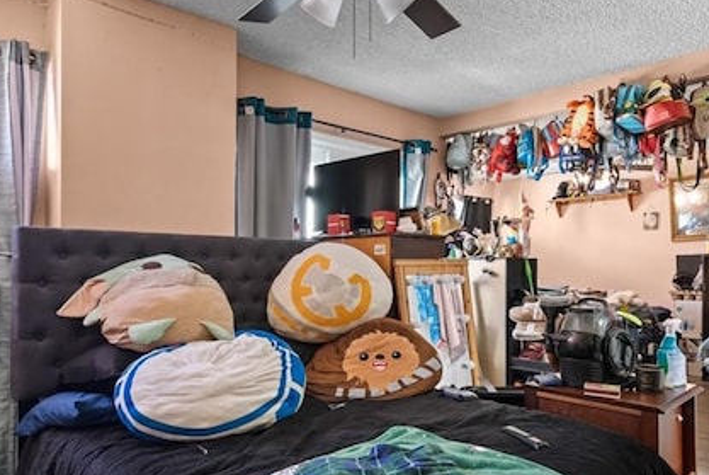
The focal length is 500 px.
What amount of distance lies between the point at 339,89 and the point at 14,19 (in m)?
2.08

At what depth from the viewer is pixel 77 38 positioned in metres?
2.70

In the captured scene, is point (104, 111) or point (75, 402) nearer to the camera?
point (75, 402)

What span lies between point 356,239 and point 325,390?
1.16m

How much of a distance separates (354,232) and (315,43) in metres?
1.23

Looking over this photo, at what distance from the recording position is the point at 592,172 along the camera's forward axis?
152 inches

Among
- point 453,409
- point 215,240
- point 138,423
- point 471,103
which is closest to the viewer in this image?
point 138,423

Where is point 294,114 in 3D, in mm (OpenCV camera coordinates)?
(-399, -837, 3648)

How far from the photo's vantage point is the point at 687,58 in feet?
11.0

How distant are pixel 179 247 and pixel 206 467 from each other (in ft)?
4.17

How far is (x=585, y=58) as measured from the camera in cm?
346

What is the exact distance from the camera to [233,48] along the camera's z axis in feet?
10.7

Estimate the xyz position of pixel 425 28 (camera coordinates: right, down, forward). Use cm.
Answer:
(32, -90, 226)

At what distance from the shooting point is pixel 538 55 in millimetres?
3441

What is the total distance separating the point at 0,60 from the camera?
2599 mm

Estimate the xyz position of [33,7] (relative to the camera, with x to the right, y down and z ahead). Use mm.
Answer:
(-1613, -1145, 2822)

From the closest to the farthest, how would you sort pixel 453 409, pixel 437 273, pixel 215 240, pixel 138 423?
pixel 138 423 → pixel 453 409 → pixel 215 240 → pixel 437 273

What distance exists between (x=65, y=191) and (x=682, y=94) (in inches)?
146

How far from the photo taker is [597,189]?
20.0ft

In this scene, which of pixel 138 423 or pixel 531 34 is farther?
pixel 531 34

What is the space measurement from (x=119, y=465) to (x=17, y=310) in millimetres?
968

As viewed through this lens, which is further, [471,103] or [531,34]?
[471,103]

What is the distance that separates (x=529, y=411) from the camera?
5.53 feet
